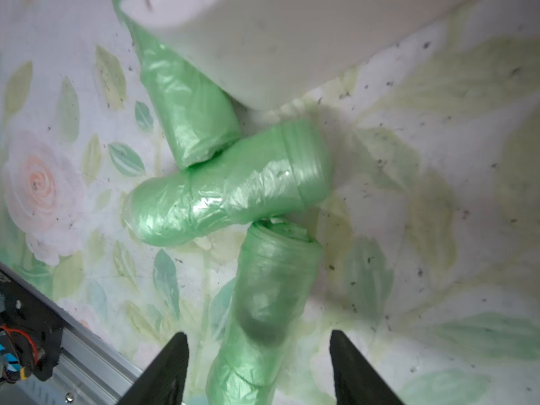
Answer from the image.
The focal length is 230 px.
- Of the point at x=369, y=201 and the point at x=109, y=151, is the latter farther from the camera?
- yes
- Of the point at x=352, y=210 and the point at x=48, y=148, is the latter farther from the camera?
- yes
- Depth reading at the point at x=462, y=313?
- 111 millimeters
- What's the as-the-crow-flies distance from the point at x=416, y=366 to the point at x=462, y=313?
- 35 millimeters
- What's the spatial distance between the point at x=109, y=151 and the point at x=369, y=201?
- 178 millimeters
